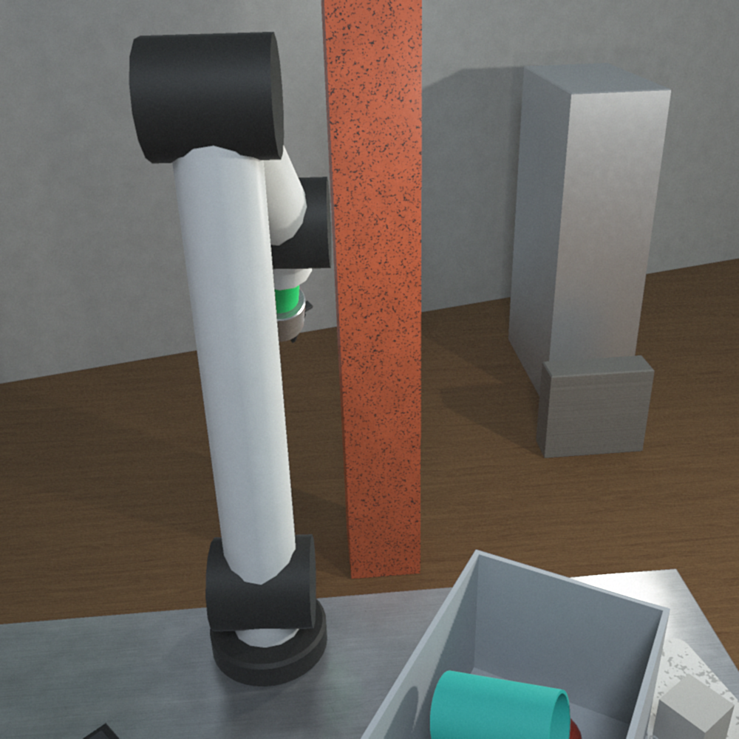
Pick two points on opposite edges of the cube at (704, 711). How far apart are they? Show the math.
Real span ≈ 7.0 cm
Edge pixels: (659, 703), (730, 717)
Apparent span = √((730 − 659)² + (717 − 703)²) = 72 px
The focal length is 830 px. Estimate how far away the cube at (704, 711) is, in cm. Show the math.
Depth = focal length × real span ÷ apparent span = 830 × 7.0 ÷ 72 = 80.7 cm
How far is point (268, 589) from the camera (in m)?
0.913
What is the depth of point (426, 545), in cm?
233.0
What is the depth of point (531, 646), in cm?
90.6
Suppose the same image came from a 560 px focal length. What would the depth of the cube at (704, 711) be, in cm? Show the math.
Depth = focal length × real span ÷ apparent span = 560 × 7.0 ÷ 72 = 54.4 cm
